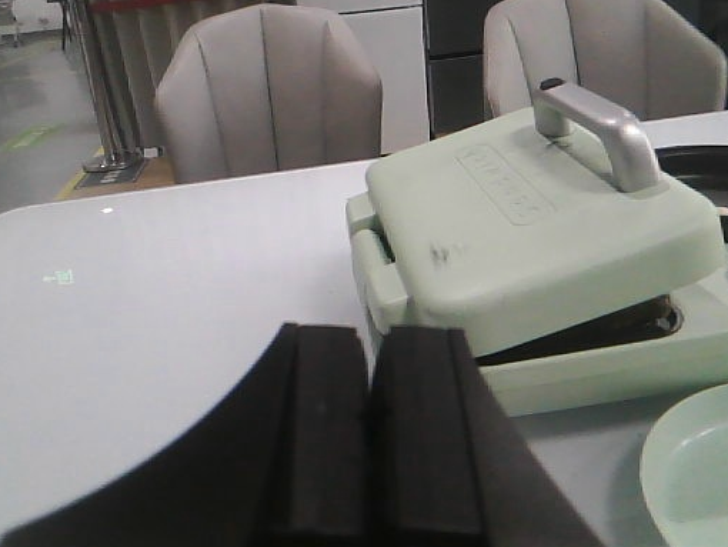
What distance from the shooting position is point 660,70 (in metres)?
1.357

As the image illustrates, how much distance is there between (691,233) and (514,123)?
210 mm

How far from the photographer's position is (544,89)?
1.532 feet

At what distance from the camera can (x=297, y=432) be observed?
0.088 m

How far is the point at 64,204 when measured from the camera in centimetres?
89.3

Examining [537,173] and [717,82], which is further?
[717,82]

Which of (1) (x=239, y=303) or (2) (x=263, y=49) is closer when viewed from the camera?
(1) (x=239, y=303)

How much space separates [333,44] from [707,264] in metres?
1.289

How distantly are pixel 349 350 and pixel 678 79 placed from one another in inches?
56.40

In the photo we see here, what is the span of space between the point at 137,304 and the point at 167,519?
0.572 m

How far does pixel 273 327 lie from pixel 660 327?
0.286m

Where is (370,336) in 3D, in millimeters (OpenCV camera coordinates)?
(5, 46, 521)

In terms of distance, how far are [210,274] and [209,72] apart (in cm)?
100.8

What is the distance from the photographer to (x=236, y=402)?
92mm

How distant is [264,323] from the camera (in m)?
0.560

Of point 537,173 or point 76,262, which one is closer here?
point 537,173

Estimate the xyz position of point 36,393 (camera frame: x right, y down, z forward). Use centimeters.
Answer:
(-22.8, 8.2, 50.2)

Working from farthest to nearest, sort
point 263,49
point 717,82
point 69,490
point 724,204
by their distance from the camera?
point 263,49
point 717,82
point 724,204
point 69,490

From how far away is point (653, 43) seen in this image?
4.443 ft

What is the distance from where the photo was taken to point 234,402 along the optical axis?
0.300ft

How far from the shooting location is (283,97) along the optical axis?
5.198 feet

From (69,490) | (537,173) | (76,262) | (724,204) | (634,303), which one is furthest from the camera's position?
(76,262)

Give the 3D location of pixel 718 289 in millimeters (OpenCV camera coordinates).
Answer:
(209, 9, 414)
